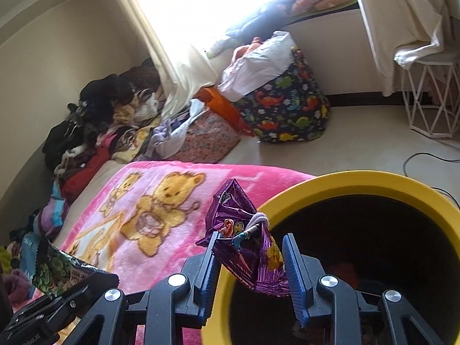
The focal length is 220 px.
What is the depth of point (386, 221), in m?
0.218
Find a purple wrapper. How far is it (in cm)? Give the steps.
Pixel: (251, 251)
Endpoints: (224, 265), (268, 229)
Apparent size = √((268 − 224)² + (265 − 229)²) = 57 px
Actual size ≈ 3.2 cm
Distance = focal length × actual size / apparent size = 220 × 3.2 / 57 = 12.4 cm
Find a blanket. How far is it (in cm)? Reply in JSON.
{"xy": [148, 219], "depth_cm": 42.8}
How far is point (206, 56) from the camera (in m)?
1.485
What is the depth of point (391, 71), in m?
0.818
